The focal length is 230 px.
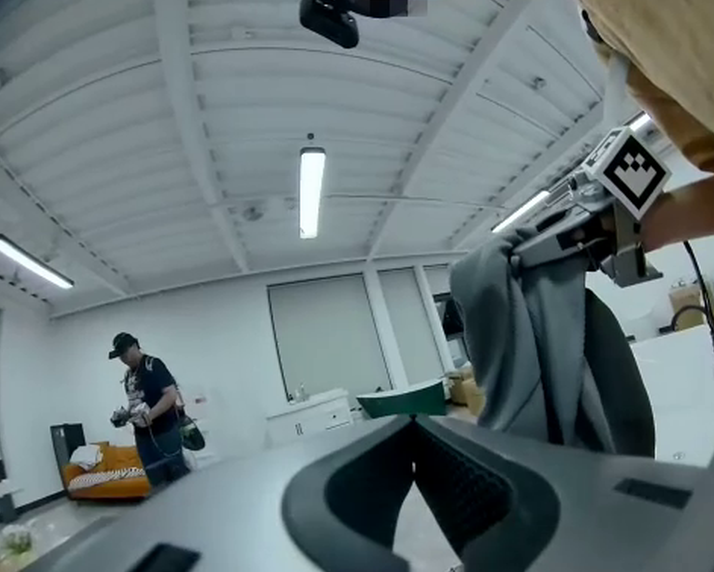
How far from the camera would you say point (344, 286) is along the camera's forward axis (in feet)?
12.654

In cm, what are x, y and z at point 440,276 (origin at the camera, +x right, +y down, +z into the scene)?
(166.0, -20.2, 438.4)

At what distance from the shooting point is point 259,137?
5.596 feet

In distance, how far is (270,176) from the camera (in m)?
2.118

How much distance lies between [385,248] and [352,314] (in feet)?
4.165

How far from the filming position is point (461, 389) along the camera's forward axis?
284.5 cm

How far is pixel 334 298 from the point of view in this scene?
12.275ft

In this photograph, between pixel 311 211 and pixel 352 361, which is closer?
pixel 311 211

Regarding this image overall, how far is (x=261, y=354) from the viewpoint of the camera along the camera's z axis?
317.8 centimetres

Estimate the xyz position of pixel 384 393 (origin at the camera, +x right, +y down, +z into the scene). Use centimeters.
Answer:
(31.9, 140.5, 278.2)

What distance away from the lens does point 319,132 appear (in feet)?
5.858

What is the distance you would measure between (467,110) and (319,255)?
2.752 metres

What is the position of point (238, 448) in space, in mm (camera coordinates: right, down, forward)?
(-1702, 2116, 2615)

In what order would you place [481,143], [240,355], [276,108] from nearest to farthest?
[276,108]
[481,143]
[240,355]

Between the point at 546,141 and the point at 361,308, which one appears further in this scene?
the point at 361,308

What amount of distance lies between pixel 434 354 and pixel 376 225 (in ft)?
7.806

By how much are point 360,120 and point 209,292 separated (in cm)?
307.7

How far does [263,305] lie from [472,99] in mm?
3570

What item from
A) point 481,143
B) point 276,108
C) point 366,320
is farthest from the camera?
point 366,320

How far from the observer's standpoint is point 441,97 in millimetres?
1563

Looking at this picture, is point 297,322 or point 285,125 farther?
point 297,322

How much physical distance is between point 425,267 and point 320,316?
2.213m

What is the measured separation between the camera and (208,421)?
8.115 feet
